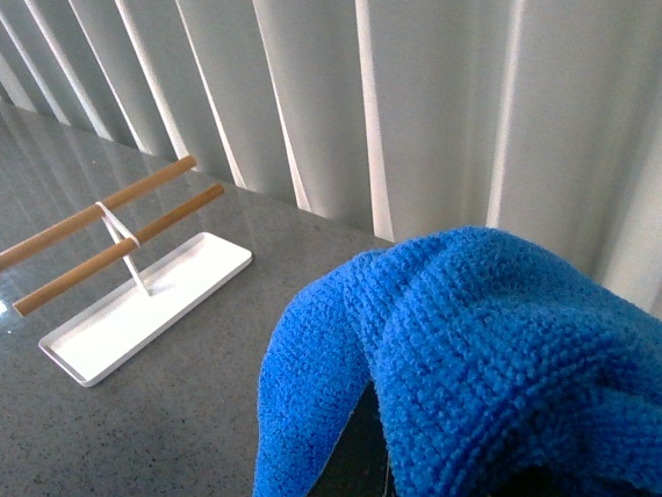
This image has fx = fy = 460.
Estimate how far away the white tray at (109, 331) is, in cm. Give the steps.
Real size ~ 25.7 cm
Edge pixels: (61, 366), (239, 246)
Size in the image = sqrt((239 - 61)**2 + (366 - 246)**2) = 215 px
Distance = focal length * real size / size in the image = 460 * 25.7 / 215 = 55.0 cm
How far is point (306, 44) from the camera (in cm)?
55.4
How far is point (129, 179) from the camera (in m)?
0.892
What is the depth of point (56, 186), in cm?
90.6
